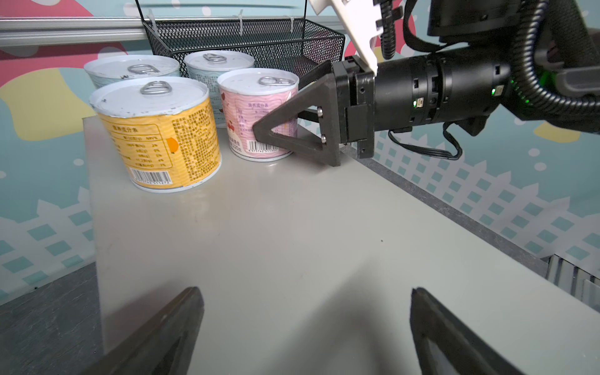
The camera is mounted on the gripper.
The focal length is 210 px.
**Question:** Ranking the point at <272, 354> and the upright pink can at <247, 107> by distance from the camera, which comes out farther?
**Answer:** That's the upright pink can at <247, 107>.

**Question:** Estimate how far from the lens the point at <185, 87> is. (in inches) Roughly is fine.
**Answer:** Somewhere near 7 in.

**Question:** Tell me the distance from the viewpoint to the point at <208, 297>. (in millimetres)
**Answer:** Roughly 112 mm from the viewpoint.

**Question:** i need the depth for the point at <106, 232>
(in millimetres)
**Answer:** The depth is 137 mm.

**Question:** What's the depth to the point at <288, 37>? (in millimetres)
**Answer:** Around 539 mm.

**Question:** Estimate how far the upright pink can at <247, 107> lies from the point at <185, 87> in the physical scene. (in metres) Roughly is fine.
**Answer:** Just about 0.05 m.

